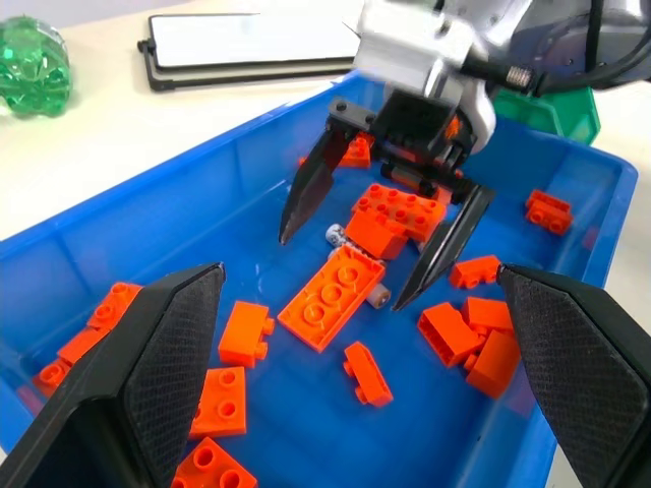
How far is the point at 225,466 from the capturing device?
0.538 feet

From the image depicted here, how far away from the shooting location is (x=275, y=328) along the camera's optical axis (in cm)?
22.6

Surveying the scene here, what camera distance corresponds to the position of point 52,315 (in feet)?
0.677

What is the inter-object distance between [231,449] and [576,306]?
0.160 meters

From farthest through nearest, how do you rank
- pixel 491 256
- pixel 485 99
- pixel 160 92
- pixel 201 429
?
1. pixel 160 92
2. pixel 491 256
3. pixel 485 99
4. pixel 201 429

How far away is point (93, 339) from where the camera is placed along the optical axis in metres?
0.196

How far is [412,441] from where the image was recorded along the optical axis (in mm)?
188

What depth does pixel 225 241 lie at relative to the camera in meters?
0.270

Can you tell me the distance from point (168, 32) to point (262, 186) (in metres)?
0.361

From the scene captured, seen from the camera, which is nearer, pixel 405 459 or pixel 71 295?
pixel 405 459

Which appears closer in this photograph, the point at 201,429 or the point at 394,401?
the point at 201,429

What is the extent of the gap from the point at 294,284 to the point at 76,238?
0.122m

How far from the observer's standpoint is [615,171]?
28.5cm

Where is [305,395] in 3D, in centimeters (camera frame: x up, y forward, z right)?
(-7.5, 20.0, -0.8)

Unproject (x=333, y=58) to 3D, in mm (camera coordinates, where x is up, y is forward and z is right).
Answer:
(241, 506, 14)

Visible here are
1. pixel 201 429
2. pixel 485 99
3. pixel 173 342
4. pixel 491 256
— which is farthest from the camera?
pixel 491 256

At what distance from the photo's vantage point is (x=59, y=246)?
0.196 metres

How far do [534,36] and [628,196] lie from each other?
125 mm

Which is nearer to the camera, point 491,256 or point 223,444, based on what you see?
point 223,444

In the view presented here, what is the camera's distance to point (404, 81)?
0.501ft

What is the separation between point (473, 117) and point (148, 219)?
187 millimetres

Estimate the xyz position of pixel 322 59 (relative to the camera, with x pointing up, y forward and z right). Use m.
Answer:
(0.238, 0.502, 0.001)

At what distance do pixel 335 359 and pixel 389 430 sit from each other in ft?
0.147
